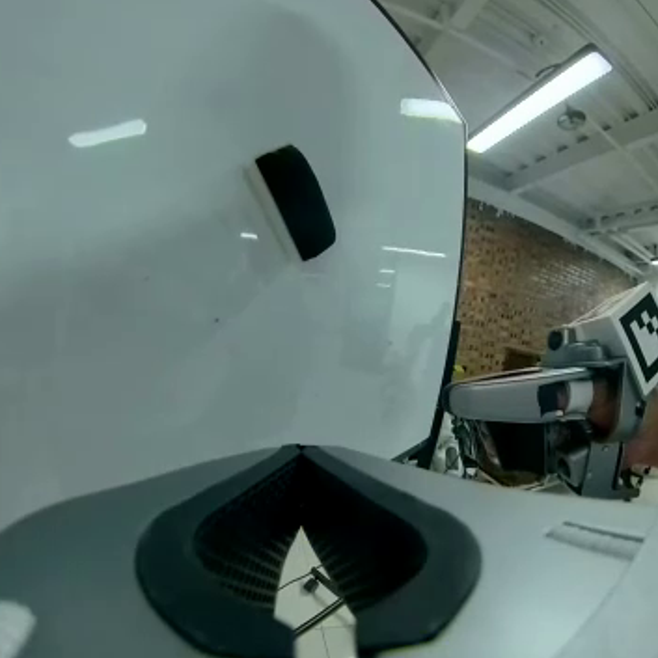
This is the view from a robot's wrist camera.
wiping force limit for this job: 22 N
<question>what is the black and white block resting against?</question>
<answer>the whiteboard</answer>
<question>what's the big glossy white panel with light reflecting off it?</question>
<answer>it looks like a whiteboard.</answer>
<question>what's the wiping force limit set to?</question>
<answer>22 N</answer>
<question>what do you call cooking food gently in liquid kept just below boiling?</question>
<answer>simmering</answer>
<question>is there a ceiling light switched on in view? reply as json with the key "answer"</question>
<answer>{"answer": "yes"}</answer>
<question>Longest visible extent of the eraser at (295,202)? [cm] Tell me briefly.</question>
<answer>11.7 cm or so.</answer>
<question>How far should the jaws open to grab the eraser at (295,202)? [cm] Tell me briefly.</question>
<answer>It's about 6.4 cm across.</answer>
